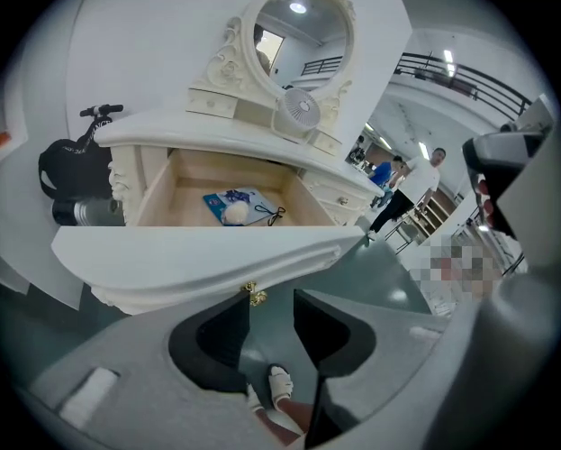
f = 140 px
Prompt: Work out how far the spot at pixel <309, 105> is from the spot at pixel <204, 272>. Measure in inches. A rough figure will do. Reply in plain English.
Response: About 21 inches.

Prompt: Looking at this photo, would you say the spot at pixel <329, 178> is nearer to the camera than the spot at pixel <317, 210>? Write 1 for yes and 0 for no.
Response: 0

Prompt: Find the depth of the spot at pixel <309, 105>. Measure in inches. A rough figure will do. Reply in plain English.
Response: Roughly 14 inches.

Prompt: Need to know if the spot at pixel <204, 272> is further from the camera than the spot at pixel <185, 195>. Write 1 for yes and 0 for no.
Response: 0

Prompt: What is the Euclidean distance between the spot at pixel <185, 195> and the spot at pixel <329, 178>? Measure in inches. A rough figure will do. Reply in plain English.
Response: Looks like 16 inches.

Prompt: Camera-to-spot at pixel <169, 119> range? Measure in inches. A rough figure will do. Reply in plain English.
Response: It's about 8 inches away.

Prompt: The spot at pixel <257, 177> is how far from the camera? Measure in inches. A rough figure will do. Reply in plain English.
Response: 15 inches, roughly.

